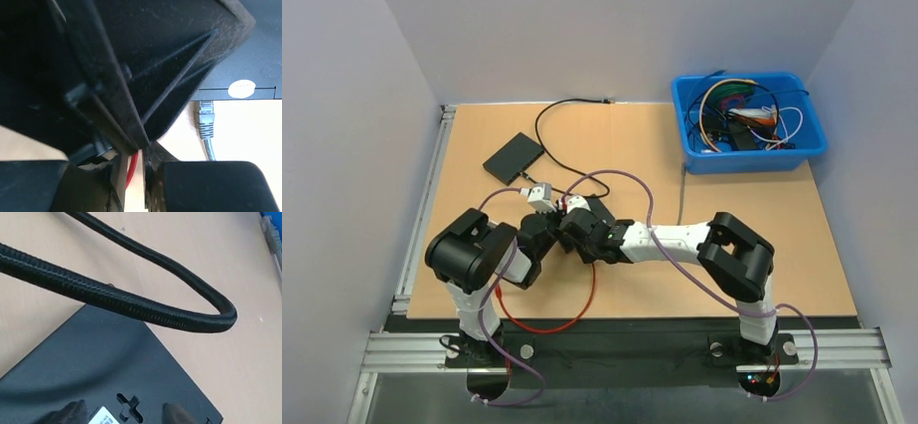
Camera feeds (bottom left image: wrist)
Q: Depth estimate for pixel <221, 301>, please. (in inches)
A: 6.9 in
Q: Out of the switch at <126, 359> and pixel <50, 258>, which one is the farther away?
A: pixel <50, 258>
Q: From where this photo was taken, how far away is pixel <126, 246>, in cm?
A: 22.6 cm
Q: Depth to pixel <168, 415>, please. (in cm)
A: 12.2 cm
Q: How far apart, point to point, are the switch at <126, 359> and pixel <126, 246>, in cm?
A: 7.7 cm
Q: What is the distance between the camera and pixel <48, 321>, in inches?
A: 7.5 in
